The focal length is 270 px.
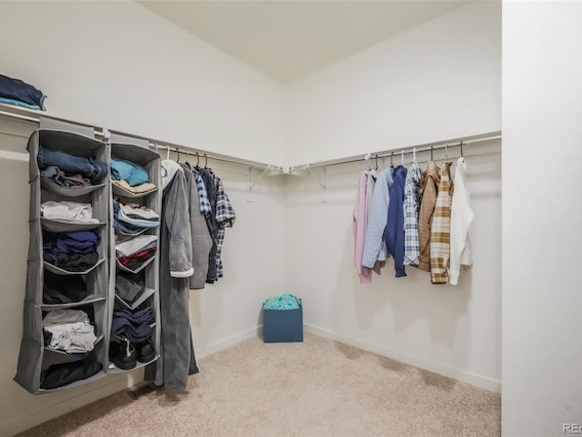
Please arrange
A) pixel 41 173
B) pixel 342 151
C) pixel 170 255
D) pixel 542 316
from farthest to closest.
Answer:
pixel 342 151 > pixel 170 255 > pixel 41 173 > pixel 542 316

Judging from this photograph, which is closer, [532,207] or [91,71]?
[532,207]

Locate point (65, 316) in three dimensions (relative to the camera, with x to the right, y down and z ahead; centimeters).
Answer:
(-111, 48, 141)

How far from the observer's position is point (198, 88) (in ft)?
7.56

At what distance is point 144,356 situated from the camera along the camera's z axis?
1.57 metres

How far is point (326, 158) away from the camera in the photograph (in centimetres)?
267

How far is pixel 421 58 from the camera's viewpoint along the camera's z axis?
2090 mm

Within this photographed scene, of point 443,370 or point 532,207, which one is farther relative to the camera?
point 443,370

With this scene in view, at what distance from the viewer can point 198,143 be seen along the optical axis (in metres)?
2.30

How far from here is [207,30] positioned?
2211mm

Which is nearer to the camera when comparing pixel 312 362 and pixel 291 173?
pixel 312 362

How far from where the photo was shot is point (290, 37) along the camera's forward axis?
7.43ft

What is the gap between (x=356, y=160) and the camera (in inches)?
91.9

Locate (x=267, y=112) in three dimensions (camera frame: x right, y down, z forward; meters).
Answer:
(-0.23, -1.10, 2.85)

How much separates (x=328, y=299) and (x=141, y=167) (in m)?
1.92

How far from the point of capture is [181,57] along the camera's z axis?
7.21ft

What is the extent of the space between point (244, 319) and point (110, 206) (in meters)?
1.61

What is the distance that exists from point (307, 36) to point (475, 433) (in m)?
2.87

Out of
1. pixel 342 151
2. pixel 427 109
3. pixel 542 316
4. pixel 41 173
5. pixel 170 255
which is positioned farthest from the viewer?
pixel 342 151

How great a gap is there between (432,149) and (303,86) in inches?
60.5

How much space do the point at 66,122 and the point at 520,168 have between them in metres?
2.25

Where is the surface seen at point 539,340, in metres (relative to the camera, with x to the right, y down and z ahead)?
(1.04, 0.51, 1.11)

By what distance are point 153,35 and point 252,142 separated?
3.57 feet
